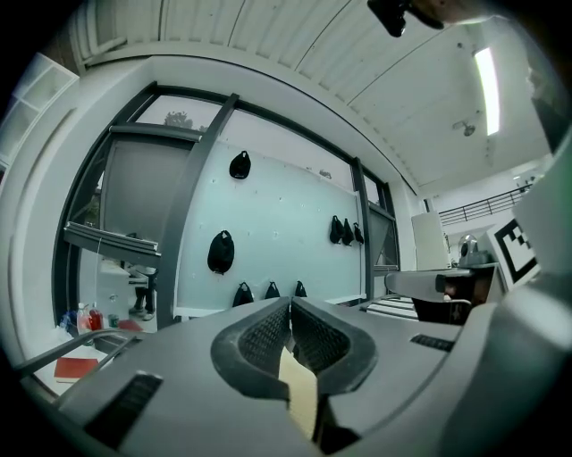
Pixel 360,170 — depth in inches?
61.8 inches
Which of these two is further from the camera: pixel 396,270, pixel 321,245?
pixel 396,270
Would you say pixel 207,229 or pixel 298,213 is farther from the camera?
pixel 298,213
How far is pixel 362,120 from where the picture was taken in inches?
51.7 inches
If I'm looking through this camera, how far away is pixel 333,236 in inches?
46.2 inches
